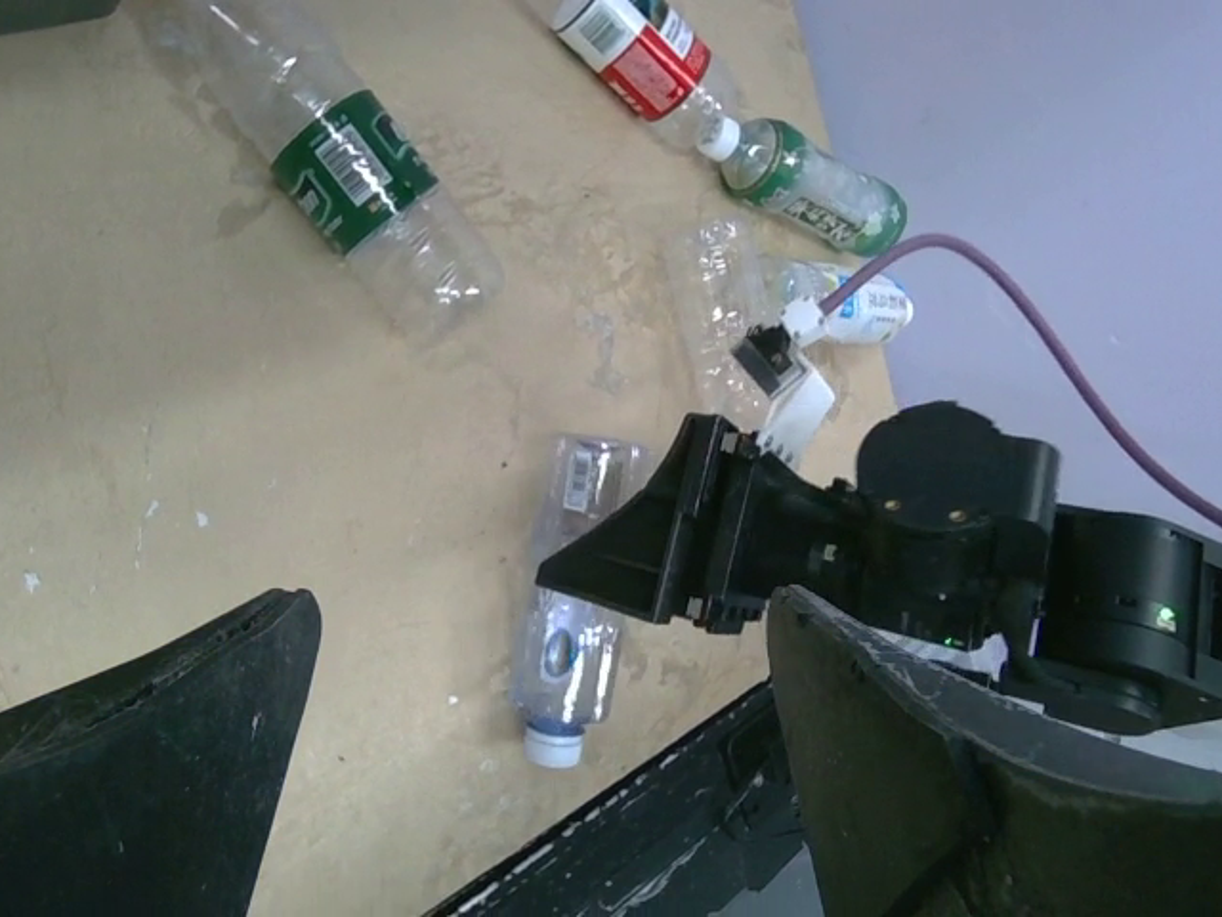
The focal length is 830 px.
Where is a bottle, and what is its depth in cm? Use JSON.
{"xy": [308, 113], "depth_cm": 38.5}
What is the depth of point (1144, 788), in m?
0.061
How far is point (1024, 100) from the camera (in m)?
0.672
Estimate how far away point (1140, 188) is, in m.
0.631
